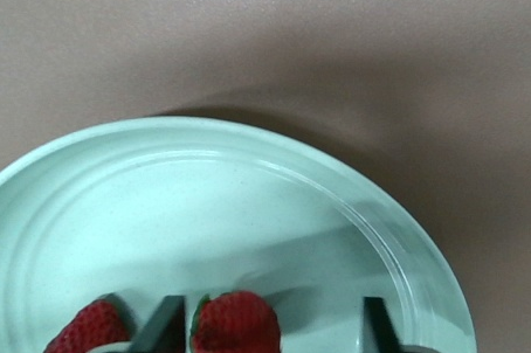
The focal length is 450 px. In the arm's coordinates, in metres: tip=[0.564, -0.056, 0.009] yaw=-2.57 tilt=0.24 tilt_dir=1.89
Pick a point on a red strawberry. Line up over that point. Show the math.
Red strawberry: pixel (234, 340)
Going straight down, the gripper lands at: (273, 317)
Offset right in the picture: about -0.011 m
Offset up in the picture: about 0.003 m
Picture right, in the arm's axes = (cos(yaw), sin(yaw)) = (cos(-2.57), sin(-2.57)) = (-0.841, -0.541)
Picture up, in the arm's axes = (-sin(yaw), cos(yaw)) = (0.541, -0.841)
Move = offset right * picture right + offset up * picture up = -0.011 * (-0.841, -0.541) + 0.003 * (0.541, -0.841) = (0.011, 0.003) m
Goal = tip + move = (0.564, -0.056) + (0.011, 0.003) = (0.575, -0.053) m
Length of the move = sqrt(0.011^2 + 0.003^2) = 0.011 m
Lined up already (within 0.02 m)? 0.011 < 0.02, so yes
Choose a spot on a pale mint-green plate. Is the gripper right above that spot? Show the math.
Pale mint-green plate: pixel (146, 208)
Going straight down, the gripper lands at: (273, 317)
Offset right in the picture: about -0.046 m
Offset up in the picture: about 0.038 m
Picture right, in the arm's axes = (cos(yaw), sin(yaw)) = (cos(-2.57), sin(-2.57)) = (-0.841, -0.541)
Picture up, in the arm's axes = (-sin(yaw), cos(yaw)) = (0.541, -0.841)
Move = offset right * picture right + offset up * picture up = -0.046 * (-0.841, -0.541) + 0.038 * (0.541, -0.841) = (0.059, -0.007) m
Goal = tip + move = (0.564, -0.056) + (0.059, -0.007) = (0.623, -0.063) m
Length of the move = sqrt(0.059^2 + (-0.007)^2) = 0.059 m
Lined up (within 0.02 m)? 0.059 >= 0.02, so no
